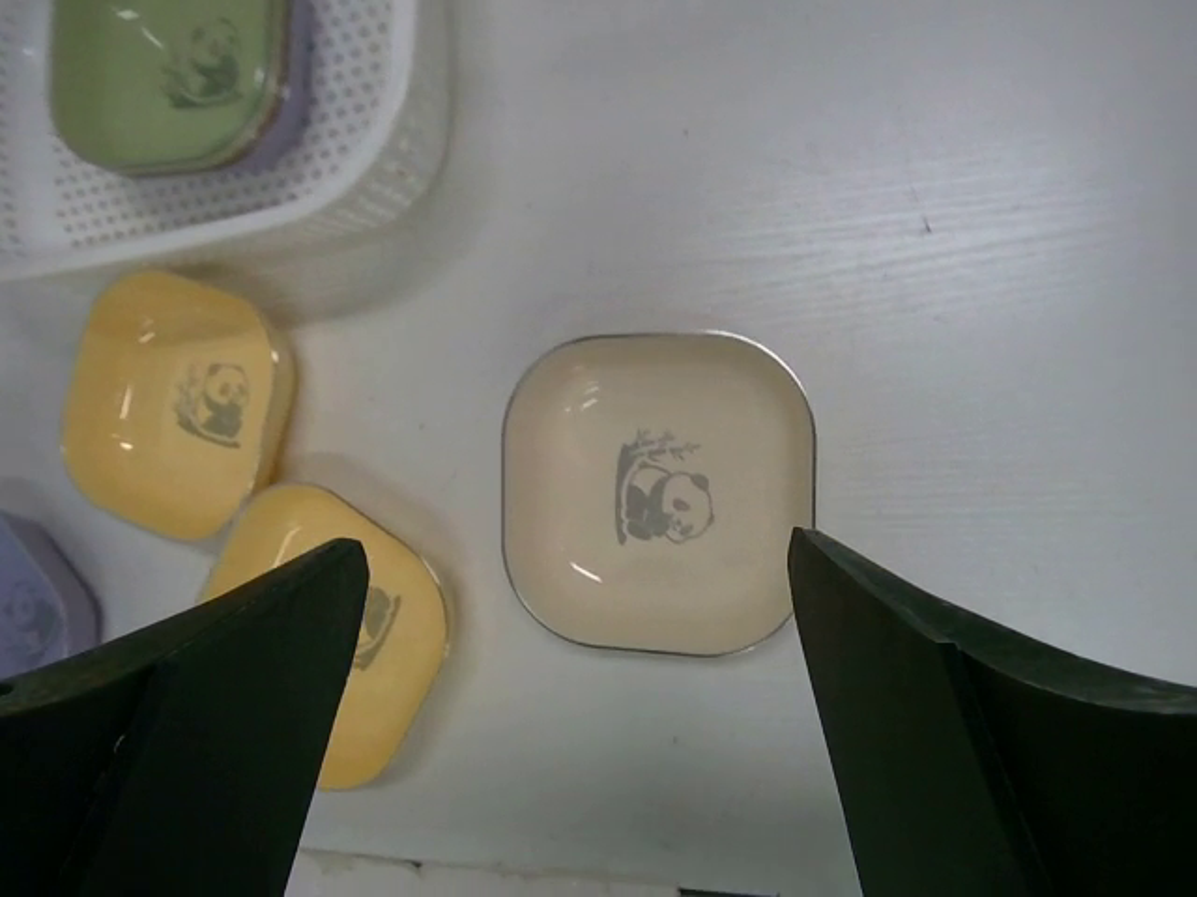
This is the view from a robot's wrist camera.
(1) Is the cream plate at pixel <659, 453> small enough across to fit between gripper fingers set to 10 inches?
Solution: yes
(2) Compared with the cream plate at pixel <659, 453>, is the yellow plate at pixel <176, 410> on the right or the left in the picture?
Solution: left
